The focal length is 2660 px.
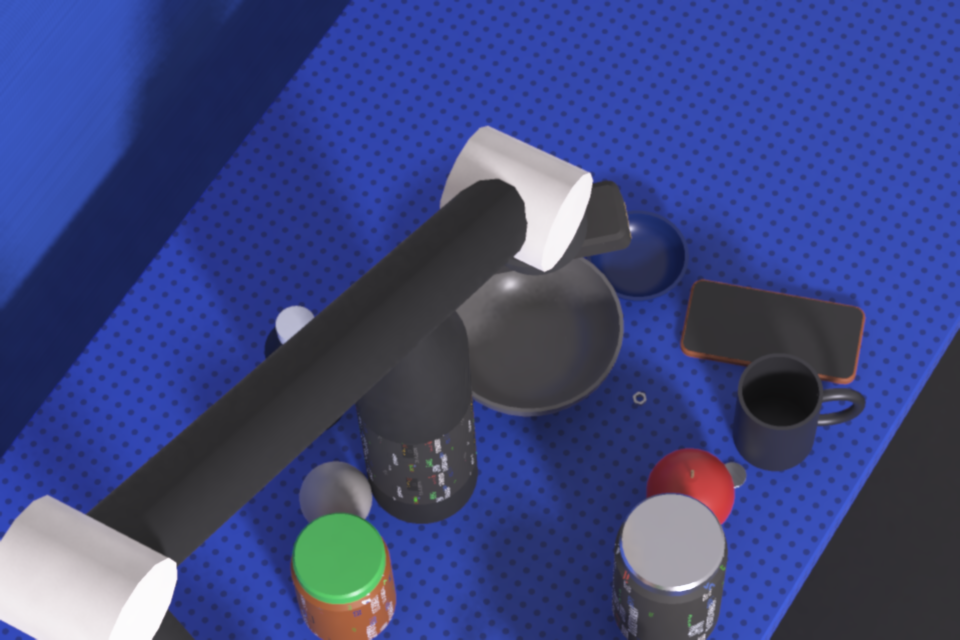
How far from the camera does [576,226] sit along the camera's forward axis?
1.547 metres

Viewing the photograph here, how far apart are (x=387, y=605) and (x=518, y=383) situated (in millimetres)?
229

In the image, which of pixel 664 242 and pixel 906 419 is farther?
pixel 906 419

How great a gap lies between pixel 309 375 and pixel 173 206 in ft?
3.799

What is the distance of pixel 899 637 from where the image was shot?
2.735 m

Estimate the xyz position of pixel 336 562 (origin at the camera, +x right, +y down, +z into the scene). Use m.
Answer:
(-0.107, 0.181, 1.978)

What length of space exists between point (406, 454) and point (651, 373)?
267 millimetres

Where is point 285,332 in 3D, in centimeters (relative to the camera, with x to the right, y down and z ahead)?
(-14.8, 0.9, 202.0)

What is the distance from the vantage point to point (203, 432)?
129.7 cm

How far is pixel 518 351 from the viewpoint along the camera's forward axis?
2.160 m

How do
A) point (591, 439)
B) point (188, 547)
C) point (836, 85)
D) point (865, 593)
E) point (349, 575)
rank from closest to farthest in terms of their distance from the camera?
point (188, 547) → point (349, 575) → point (591, 439) → point (836, 85) → point (865, 593)

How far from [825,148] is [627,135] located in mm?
167

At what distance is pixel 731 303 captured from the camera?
2.169 meters

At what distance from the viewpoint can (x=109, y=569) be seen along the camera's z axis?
3.957ft

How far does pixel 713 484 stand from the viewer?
204.2 centimetres

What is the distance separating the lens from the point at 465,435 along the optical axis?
6.562ft

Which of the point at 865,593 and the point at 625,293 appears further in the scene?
the point at 865,593
